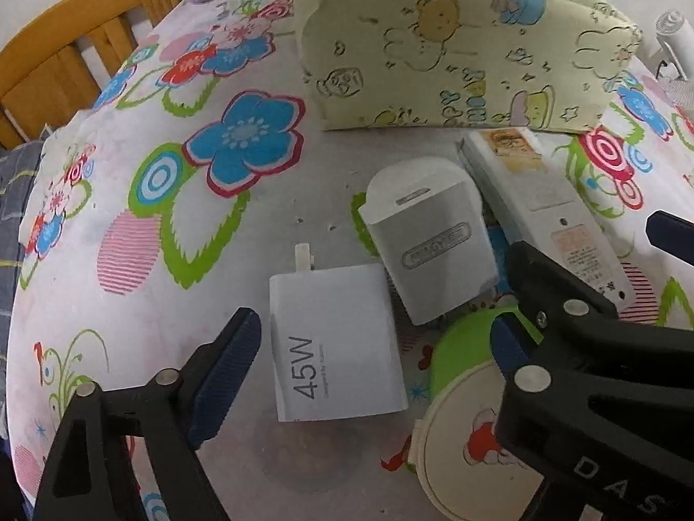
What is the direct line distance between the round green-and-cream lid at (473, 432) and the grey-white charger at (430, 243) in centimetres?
Around 7.3 centimetres.
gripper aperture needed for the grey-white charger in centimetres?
Around 4.0 centimetres.
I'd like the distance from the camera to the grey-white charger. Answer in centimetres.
Around 10.6 centimetres.
